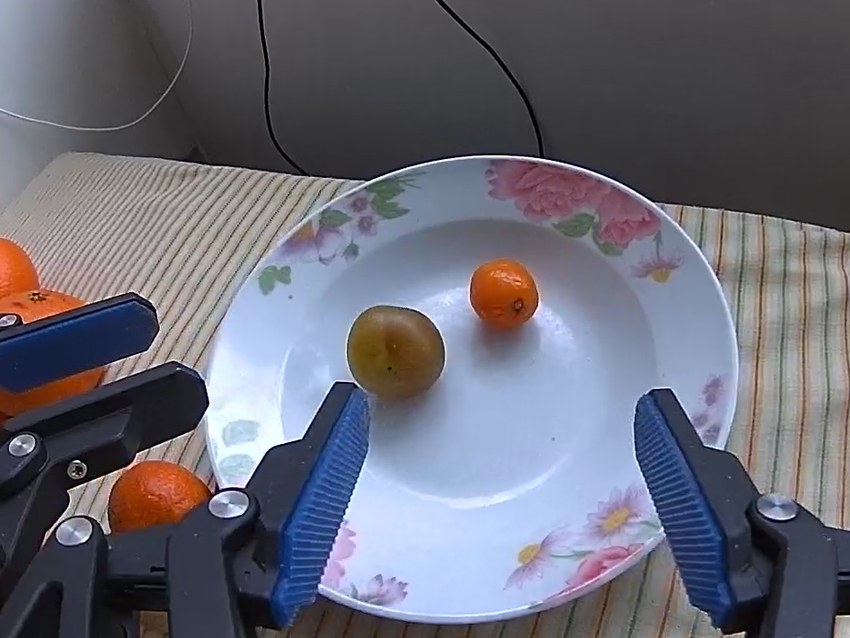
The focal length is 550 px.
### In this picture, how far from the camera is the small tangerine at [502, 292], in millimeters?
194 millimeters

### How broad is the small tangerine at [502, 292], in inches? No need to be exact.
1 inch

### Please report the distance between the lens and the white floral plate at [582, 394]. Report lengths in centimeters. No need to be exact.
18 centimeters

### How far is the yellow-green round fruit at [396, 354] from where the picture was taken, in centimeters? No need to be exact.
17 centimeters

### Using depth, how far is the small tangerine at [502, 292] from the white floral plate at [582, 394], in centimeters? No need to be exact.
5 centimeters

